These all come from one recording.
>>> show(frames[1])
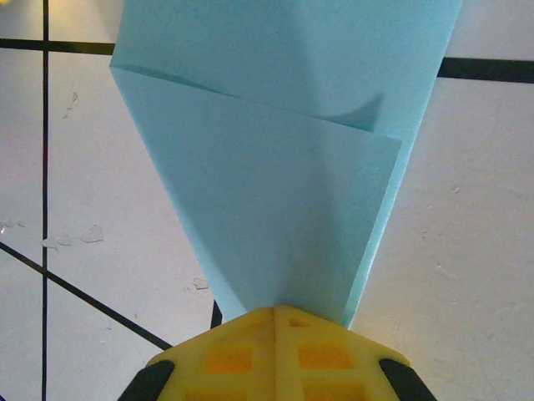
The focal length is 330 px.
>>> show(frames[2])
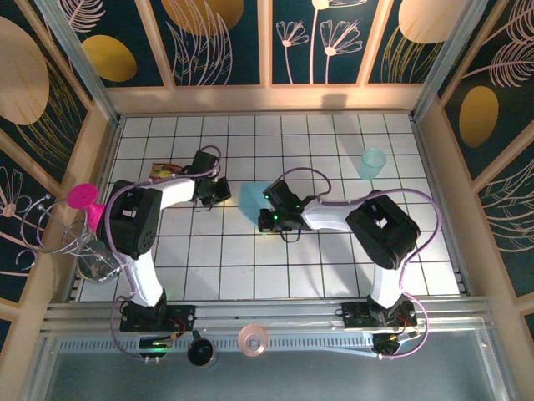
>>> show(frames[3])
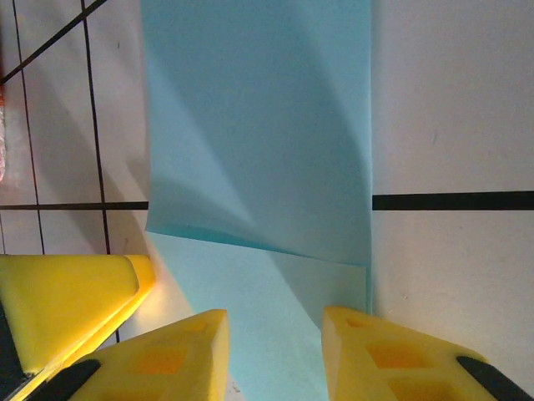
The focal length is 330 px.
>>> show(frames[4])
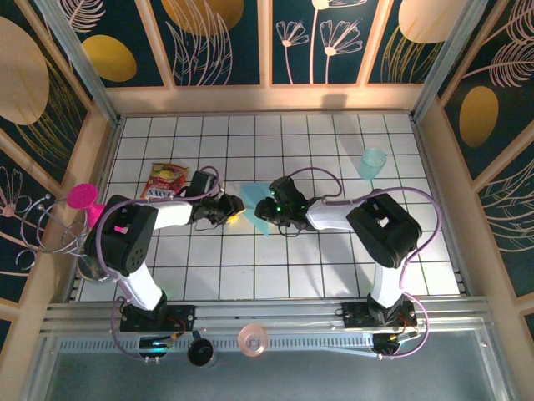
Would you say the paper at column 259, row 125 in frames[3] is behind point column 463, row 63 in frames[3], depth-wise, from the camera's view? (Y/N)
Y

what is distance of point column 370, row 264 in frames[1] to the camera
approximately 0.079 m

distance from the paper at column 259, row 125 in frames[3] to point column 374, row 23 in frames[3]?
approximately 0.044 m

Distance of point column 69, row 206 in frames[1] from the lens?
approximately 0.138 m

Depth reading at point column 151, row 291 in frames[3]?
approximately 0.154 m

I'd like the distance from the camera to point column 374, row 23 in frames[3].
approximately 0.081 m

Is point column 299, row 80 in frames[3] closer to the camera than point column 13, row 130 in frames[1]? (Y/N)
Y

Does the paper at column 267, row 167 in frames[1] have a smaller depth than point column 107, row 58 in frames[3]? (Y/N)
Y

